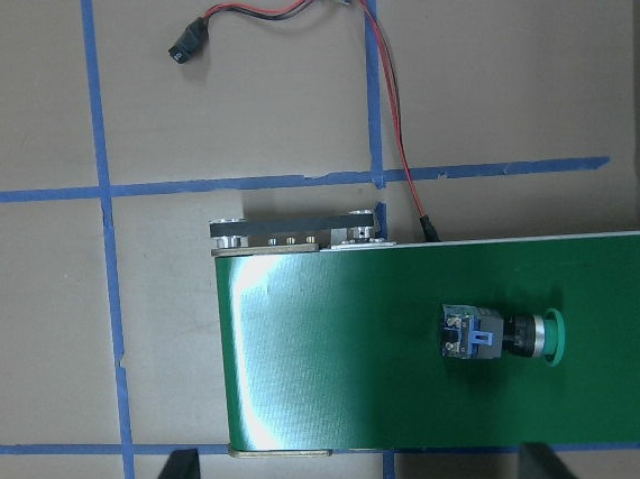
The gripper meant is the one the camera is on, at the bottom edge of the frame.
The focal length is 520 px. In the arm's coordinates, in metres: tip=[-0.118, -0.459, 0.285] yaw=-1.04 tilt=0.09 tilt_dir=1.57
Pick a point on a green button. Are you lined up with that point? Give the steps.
Green button: at (499, 334)
Where the gripper would land: (357, 329)
Error right in the picture ≈ 0.093 m
Error up in the picture ≈ 0.000 m
Picture right, in the arm's axes = (cos(yaw), sin(yaw)) = (cos(-1.04), sin(-1.04)) = (0.506, -0.862)
Picture up, in the arm's axes = (-sin(yaw), cos(yaw)) = (0.862, 0.506)
Move = error right × picture right + error up × picture up = 0.093 × (0.506, -0.862) + 0.000 × (0.862, 0.506) = (0.047, -0.080) m
New position = tip + move = (-0.118, -0.459) + (0.047, -0.080) = (-0.071, -0.539) m
Length of the move = √(0.047² + (-0.080)²) = 0.093 m
Lined up (within 0.02 m)? 0.093 ≥ 0.02, so no
